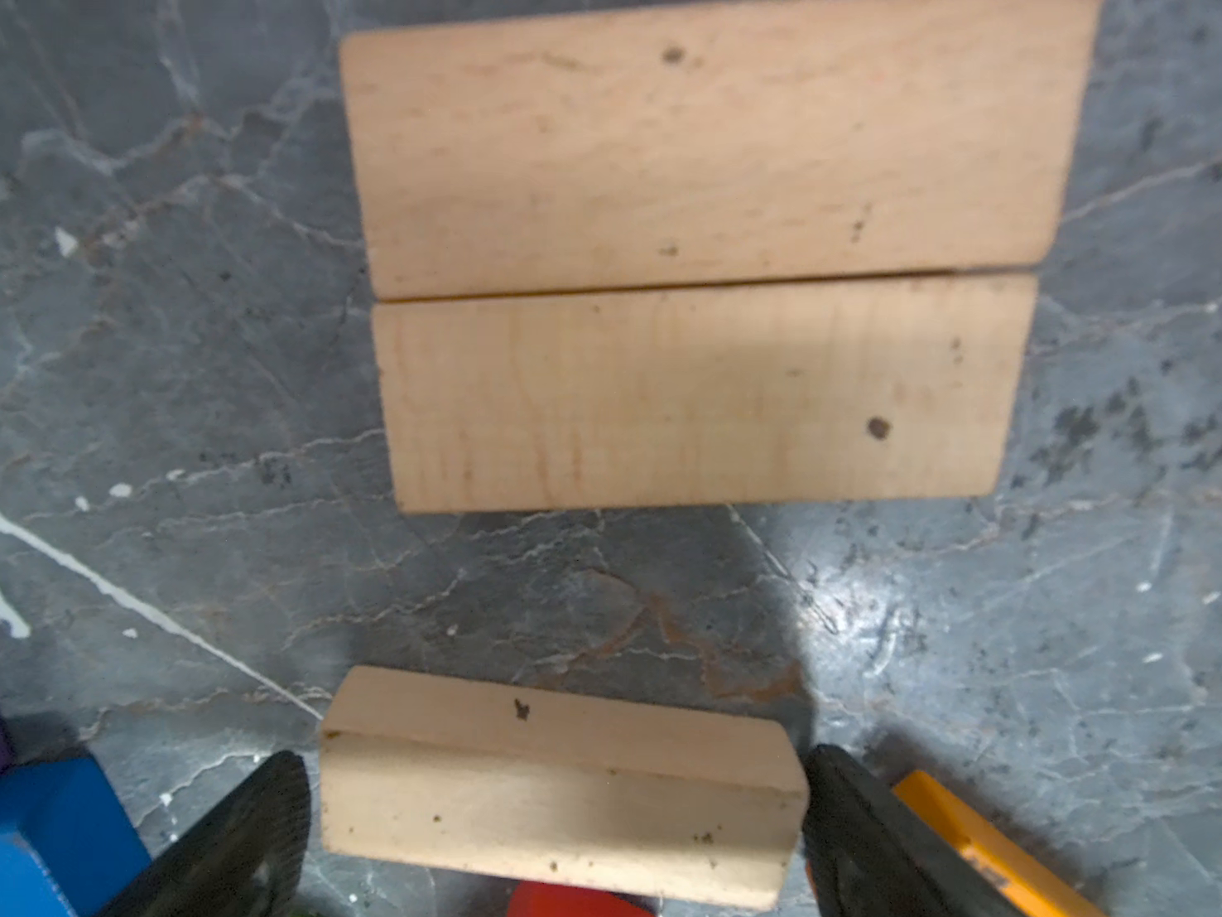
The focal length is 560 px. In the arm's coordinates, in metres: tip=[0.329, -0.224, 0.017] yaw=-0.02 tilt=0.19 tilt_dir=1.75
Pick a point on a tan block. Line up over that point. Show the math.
Tan block: at (557, 818)
Going straight down, the gripper lands at: (550, 794)
Offset right in the picture ≈ 0.001 m
Offset up in the picture ≈ 0.002 m
Picture right, in the arm's axes = (cos(yaw), sin(yaw)) = (cos(-0.02), sin(-0.02)) = (1.000, -0.020)
Picture up, in the arm's axes = (-sin(yaw), cos(yaw)) = (0.020, 1.000)
Move = offset right × picture right + offset up × picture up = 0.001 × (1.000, -0.020) + 0.002 × (0.020, 1.000) = (0.001, 0.002) m
New position = tip + move = (0.329, -0.224) + (0.001, 0.002) = (0.330, -0.222) m
Length of the move = √(0.001² + 0.002²) = 0.002 m
Lined up before moving (within 0.02 m)? 0.002 < 0.02, so yes
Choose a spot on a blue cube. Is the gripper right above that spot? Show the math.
Blue cube: at (2, 860)
Going straight down, the gripper lands at: (550, 794)
Offset right in the picture ≈ -0.093 m
Offset up in the picture ≈ -0.010 m
Picture right, in the arm's axes = (cos(yaw), sin(yaw)) = (cos(-0.02), sin(-0.02)) = (1.000, -0.020)
Picture up, in the arm's axes = (-sin(yaw), cos(yaw)) = (0.020, 1.000)
Move = offset right × picture right + offset up × picture up = -0.093 × (1.000, -0.020) + (-0.010) × (0.020, 1.000) = (-0.093, -0.008) m
New position = tip + move = (0.329, -0.224) + (-0.093, -0.008) = (0.236, -0.232) m
Length of the move = √((-0.093)² + (-0.008)²) = 0.093 m
Lined up (within 0.02 m)? 0.093 ≥ 0.02, so no
